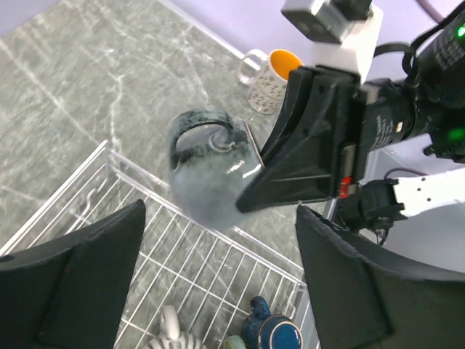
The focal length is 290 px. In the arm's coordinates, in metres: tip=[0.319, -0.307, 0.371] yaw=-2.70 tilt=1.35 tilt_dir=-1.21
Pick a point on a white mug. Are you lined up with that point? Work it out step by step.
White mug: pixel (171, 338)
Spot straight below the gripper: (149, 277)
Gap right in the image ≈ 0.025 m
Gap up in the image ≈ -0.077 m
Image right, in the arm's axes = (cos(yaw), sin(yaw)) = (cos(-2.70), sin(-2.70)) = (-0.904, -0.427)
Image up, in the arm's axes = (-sin(yaw), cos(yaw)) = (0.427, -0.904)
Move = gap right × image right + gap up × image up = 0.025 × (-0.904, -0.427) + (-0.077) × (0.427, -0.904) = (-0.055, 0.059) m
Target = tip + move = (0.319, -0.307) + (-0.055, 0.059) = (0.264, -0.248) m
Distance to move = √((-0.055)² + 0.059²) = 0.081 m
Lined up (within 0.02 m)? 0.081 ≥ 0.02, so no
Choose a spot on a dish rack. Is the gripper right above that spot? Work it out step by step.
Dish rack: pixel (200, 270)
Spot straight below the gripper: (149, 277)
Gap right in the image ≈ 0.083 m
Gap up in the image ≈ 0.016 m
Image right, in the arm's axes = (cos(yaw), sin(yaw)) = (cos(-2.70), sin(-2.70)) = (-0.904, -0.427)
Image up, in the arm's axes = (-sin(yaw), cos(yaw)) = (0.427, -0.904)
Move = gap right × image right + gap up × image up = 0.083 × (-0.904, -0.427) + 0.016 × (0.427, -0.904) = (-0.068, -0.050) m
Target = tip + move = (0.319, -0.307) + (-0.068, -0.050) = (0.251, -0.357) m
Distance to move = √((-0.068)² + (-0.050)²) = 0.084 m
Lined up (within 0.02 m)? 0.084 ≥ 0.02, so no
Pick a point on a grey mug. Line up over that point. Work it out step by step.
Grey mug: pixel (215, 160)
Spot straight below the gripper: (149, 277)
Gap right in the image ≈ 0.011 m
Gap up in the image ≈ 0.059 m
Image right, in the arm's axes = (cos(yaw), sin(yaw)) = (cos(-2.70), sin(-2.70)) = (-0.904, -0.427)
Image up, in the arm's axes = (-sin(yaw), cos(yaw)) = (0.427, -0.904)
Move = gap right × image right + gap up × image up = 0.011 × (-0.904, -0.427) + 0.059 × (0.427, -0.904) = (0.015, -0.058) m
Target = tip + move = (0.319, -0.307) + (0.015, -0.058) = (0.334, -0.365) m
Distance to move = √(0.015² + (-0.058)²) = 0.060 m
Already lined up (within 0.02 m)? 0.060 ≥ 0.02, so no
